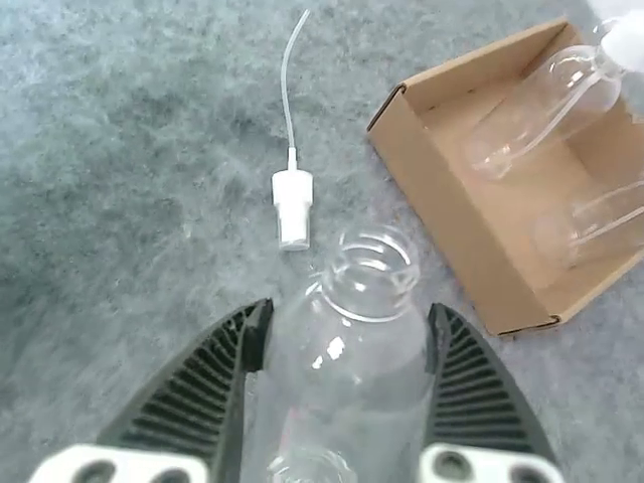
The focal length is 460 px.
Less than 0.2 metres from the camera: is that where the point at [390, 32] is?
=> no
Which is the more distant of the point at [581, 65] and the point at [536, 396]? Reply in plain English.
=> The point at [536, 396].
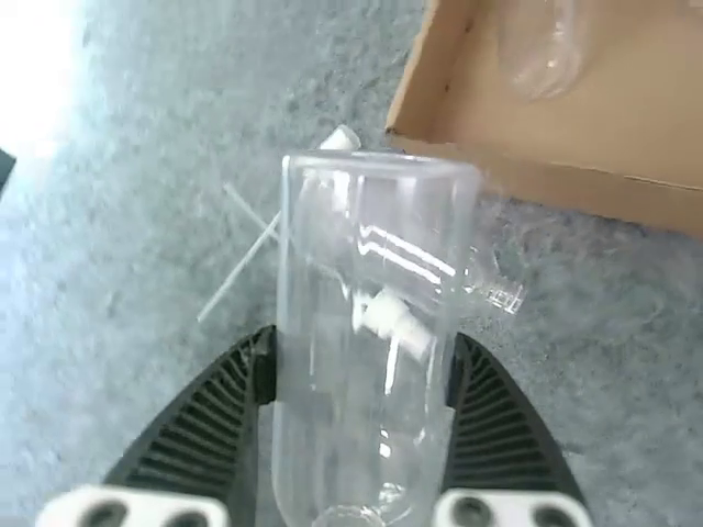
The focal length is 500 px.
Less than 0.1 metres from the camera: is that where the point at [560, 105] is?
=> no
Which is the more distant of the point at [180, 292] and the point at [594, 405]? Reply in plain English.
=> The point at [180, 292].
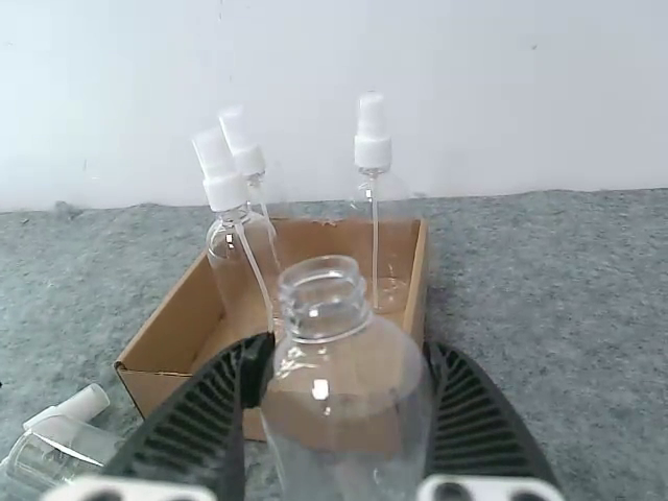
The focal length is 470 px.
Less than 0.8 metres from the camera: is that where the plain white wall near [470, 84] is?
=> yes
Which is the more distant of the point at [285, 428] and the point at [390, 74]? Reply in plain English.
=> The point at [390, 74].
